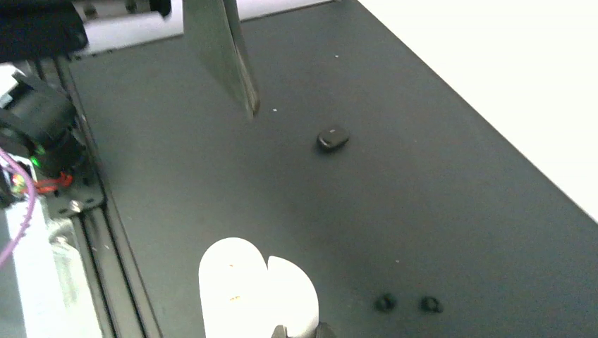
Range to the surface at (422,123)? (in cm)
62.5 cm
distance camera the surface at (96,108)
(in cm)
54.1 cm
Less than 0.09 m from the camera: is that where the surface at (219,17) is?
no
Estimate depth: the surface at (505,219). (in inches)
20.9 in
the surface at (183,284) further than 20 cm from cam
yes
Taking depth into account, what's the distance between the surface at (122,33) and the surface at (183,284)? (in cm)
57.6 cm
